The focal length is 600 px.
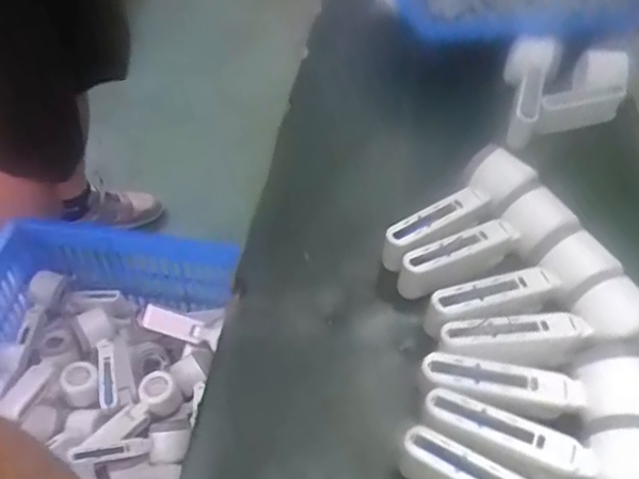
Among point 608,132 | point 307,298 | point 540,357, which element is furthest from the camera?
point 608,132

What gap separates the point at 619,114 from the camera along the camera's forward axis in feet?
2.11

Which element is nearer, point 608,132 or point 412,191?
point 608,132

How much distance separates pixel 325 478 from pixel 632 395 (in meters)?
0.21

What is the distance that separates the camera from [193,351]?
0.91 metres

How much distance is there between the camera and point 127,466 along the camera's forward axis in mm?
803

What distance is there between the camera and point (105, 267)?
90.9 cm

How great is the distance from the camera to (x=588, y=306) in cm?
45.0

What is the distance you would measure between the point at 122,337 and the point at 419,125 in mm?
552

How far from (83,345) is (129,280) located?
4.61 inches

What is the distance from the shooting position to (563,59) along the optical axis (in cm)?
67.6

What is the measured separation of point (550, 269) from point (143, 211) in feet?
3.05

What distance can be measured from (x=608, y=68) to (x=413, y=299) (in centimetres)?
36.7

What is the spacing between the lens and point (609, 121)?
63.8cm

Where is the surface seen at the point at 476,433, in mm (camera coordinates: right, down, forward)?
(101, 125, 388)

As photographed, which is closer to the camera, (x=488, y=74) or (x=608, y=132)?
(x=608, y=132)

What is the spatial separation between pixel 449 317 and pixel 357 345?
0.247 feet

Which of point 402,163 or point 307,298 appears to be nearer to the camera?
point 307,298

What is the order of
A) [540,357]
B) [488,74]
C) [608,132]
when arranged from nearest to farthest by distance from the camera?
[540,357] < [608,132] < [488,74]

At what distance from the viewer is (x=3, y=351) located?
0.87 meters

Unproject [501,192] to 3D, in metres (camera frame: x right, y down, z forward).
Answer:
(0.159, -0.041, 0.527)

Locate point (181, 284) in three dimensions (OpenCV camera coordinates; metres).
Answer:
(-0.214, 0.070, 0.939)

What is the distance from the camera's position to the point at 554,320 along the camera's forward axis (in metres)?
0.43
